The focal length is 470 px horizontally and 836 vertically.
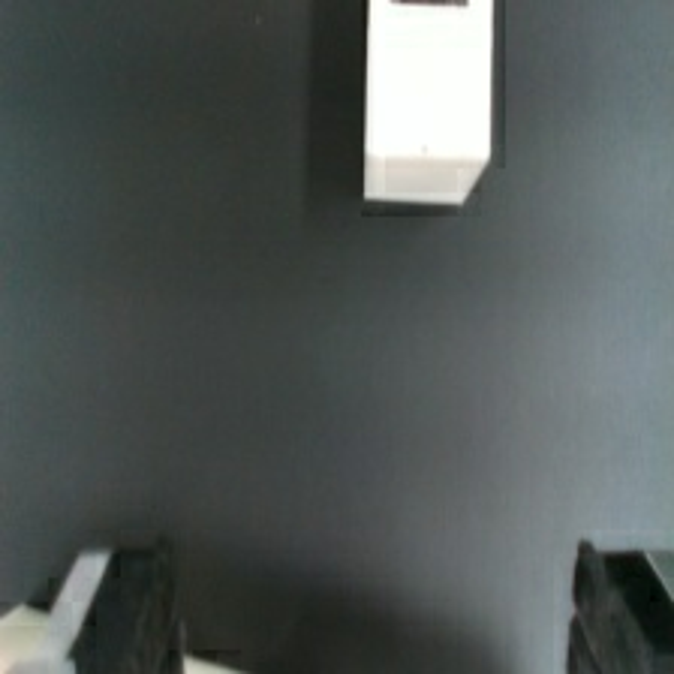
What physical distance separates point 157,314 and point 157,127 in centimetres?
3.3

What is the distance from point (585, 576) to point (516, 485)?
63 millimetres

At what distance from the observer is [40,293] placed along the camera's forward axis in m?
0.149

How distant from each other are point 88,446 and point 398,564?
0.097 m

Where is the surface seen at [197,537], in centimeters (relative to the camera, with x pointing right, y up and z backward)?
(-4.4, -3.5, -14.4)

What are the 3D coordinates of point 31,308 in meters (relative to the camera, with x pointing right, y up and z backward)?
(-0.097, 0.004, -0.149)

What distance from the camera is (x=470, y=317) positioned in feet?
0.471

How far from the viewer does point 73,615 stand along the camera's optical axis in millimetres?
69

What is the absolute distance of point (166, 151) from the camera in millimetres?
149

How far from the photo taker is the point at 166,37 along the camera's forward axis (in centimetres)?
15.0

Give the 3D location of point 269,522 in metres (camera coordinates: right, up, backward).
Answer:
(-0.022, -0.032, -0.144)

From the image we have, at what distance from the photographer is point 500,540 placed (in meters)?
0.141

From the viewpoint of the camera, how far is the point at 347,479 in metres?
0.143

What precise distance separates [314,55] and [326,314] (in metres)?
0.046

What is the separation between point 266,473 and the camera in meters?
0.144

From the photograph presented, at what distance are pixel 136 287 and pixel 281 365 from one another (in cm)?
4.7

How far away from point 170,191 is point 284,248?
0.037m

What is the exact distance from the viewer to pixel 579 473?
141 millimetres
